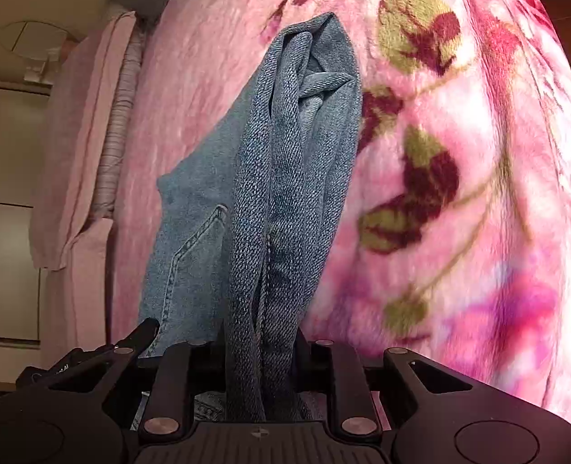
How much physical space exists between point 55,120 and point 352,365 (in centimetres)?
101.0

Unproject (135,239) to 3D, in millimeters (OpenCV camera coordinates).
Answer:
(-277, 12, 577)

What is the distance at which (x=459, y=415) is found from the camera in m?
0.054

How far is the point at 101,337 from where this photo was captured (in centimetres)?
61.6

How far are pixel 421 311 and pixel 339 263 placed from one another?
0.171ft

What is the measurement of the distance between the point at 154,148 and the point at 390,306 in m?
0.530

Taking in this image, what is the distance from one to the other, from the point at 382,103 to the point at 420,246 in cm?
7.7

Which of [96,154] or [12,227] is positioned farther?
[12,227]

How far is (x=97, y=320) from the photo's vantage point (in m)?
0.619

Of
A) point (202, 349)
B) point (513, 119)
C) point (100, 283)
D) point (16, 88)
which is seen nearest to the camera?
point (202, 349)

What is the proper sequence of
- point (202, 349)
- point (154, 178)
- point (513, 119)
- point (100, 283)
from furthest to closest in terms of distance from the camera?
point (100, 283) → point (154, 178) → point (513, 119) → point (202, 349)

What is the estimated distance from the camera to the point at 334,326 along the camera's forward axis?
17.1cm

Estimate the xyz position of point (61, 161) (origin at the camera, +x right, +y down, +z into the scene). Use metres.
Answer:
(-0.557, -0.186, 0.688)

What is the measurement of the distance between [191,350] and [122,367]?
0.021 metres

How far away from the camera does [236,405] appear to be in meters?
0.091

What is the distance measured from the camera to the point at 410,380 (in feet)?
0.230

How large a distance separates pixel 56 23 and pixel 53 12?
3.13 inches

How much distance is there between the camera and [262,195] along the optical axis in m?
0.103

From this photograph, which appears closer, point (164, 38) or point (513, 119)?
point (513, 119)

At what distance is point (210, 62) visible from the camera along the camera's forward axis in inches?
15.82

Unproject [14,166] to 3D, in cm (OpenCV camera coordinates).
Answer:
(-163.2, -42.7, 150.9)

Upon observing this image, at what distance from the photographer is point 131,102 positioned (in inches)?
30.88
